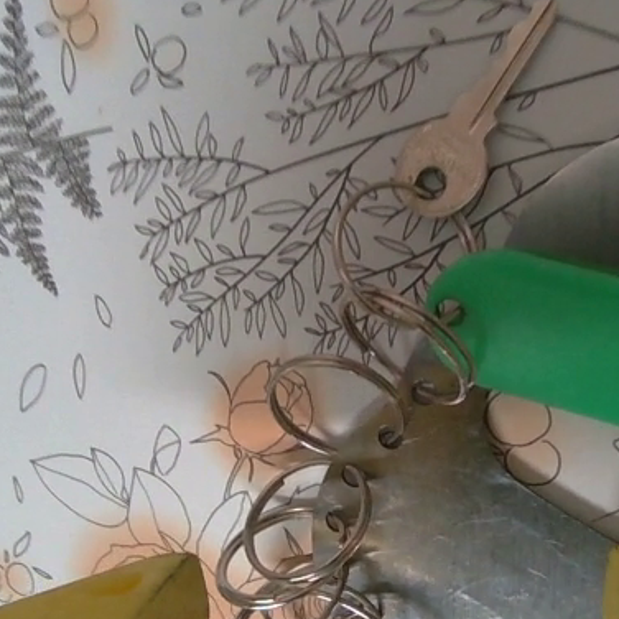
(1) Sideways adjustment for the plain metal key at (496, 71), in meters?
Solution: Best guess: 0.014 meters right.
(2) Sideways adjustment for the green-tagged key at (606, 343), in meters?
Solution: Best guess: 0.027 meters right.
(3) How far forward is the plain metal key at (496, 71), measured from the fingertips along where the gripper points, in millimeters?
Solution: Estimated 33 millimeters.
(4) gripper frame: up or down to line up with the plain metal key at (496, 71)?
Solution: Move the gripper up.
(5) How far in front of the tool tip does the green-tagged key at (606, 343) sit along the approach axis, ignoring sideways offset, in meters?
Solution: About 0.009 meters along the axis.
